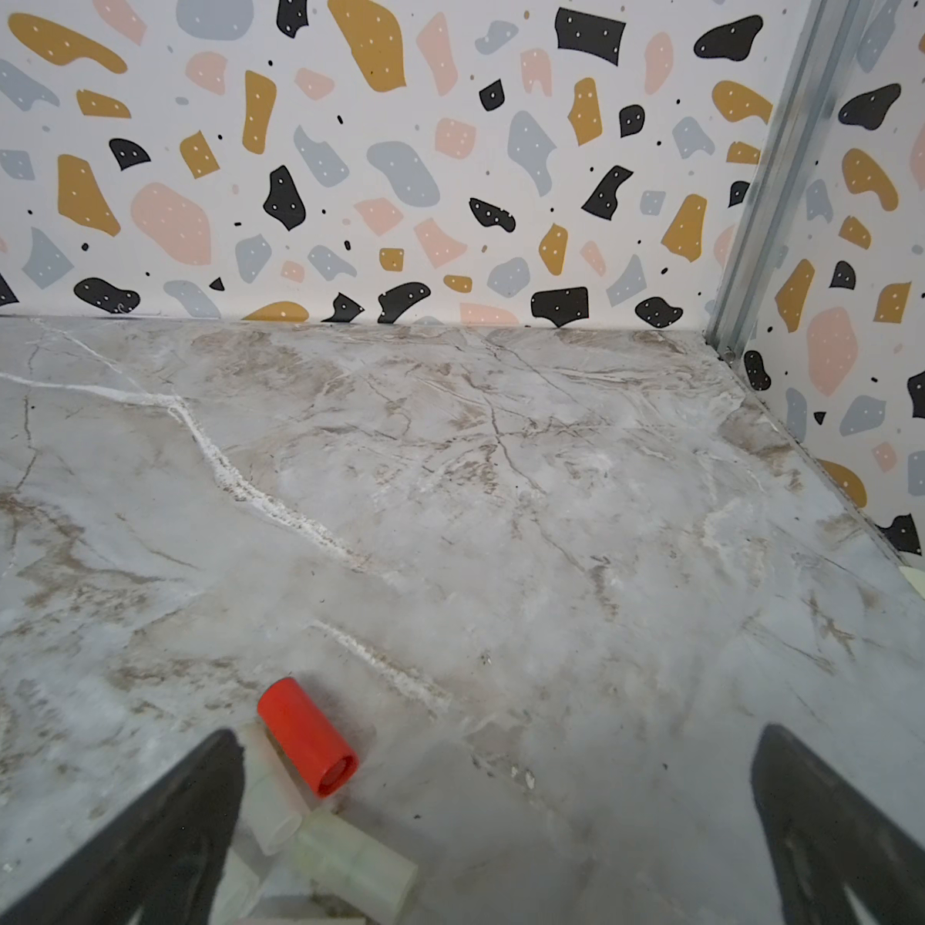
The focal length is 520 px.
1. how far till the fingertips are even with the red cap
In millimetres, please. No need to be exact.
Approximately 54mm.
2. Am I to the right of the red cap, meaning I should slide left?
Yep.
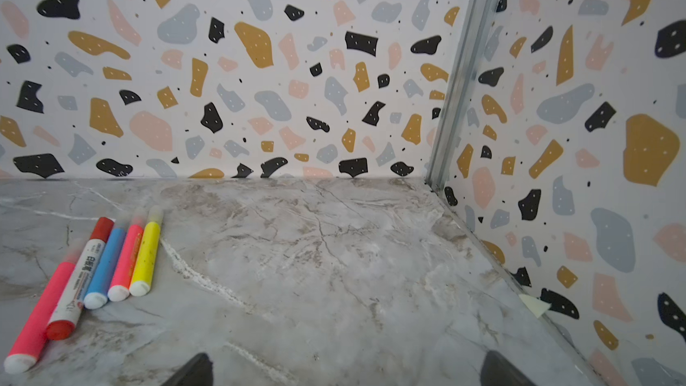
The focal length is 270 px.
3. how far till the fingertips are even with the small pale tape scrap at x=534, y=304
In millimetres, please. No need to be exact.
Approximately 163mm.
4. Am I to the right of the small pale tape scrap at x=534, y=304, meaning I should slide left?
Nope.
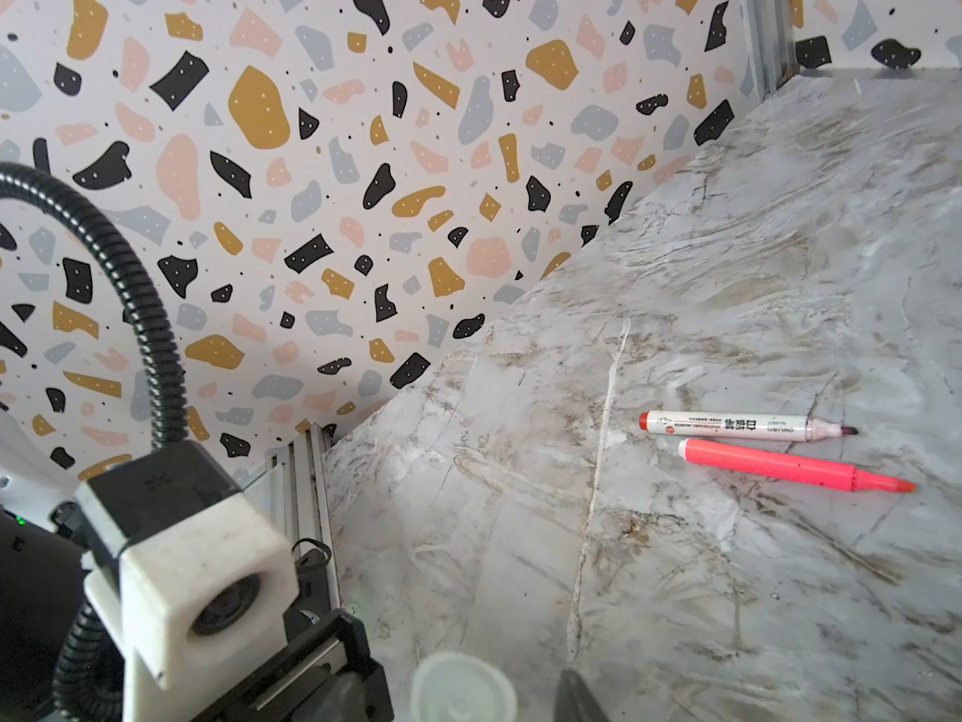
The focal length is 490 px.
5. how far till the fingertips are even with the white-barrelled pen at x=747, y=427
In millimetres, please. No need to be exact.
Approximately 226mm.
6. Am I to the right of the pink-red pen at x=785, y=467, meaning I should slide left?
Nope.
